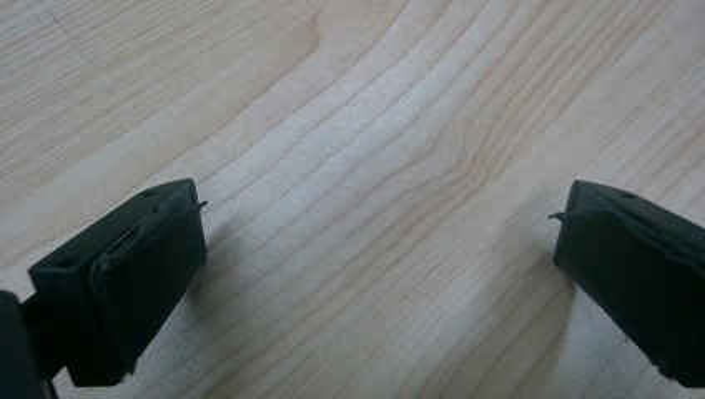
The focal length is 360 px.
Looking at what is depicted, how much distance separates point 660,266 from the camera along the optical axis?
0.061 metres

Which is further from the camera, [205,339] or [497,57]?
[497,57]

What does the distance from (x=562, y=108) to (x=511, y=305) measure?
2.62 inches

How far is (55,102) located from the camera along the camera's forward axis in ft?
0.374

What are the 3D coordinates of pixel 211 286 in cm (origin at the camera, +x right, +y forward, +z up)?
(-3.7, 9.5, -2.3)

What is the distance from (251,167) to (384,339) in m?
0.061

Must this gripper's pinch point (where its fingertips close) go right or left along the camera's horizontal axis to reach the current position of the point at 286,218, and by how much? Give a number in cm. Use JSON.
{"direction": "left", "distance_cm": 2.8}

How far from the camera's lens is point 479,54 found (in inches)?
4.88

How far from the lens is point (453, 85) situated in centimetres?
11.9

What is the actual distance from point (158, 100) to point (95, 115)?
0.020 meters

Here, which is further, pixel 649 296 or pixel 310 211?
pixel 310 211

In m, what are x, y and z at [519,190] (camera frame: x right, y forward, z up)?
(0.049, 0.105, 0.003)

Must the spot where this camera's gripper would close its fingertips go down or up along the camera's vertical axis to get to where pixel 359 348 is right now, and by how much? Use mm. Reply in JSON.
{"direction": "down", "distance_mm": 30}

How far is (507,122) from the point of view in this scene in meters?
0.114

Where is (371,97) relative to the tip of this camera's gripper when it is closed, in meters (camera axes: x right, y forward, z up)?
(-0.003, 0.003, 0.041)

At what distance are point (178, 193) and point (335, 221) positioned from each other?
4.1cm

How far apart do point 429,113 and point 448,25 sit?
0.039 m

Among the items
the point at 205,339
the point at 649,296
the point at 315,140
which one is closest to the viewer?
the point at 649,296

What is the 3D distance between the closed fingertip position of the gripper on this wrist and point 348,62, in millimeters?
56

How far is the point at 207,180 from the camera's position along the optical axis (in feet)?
0.346

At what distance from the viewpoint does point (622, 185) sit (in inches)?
4.18

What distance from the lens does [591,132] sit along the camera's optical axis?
113 millimetres

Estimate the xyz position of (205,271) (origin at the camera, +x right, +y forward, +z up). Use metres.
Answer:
(-0.039, 0.096, -0.019)

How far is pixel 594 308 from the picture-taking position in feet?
0.299

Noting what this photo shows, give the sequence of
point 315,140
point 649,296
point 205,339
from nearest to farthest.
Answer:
1. point 649,296
2. point 205,339
3. point 315,140

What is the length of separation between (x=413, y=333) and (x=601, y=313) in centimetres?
4.8
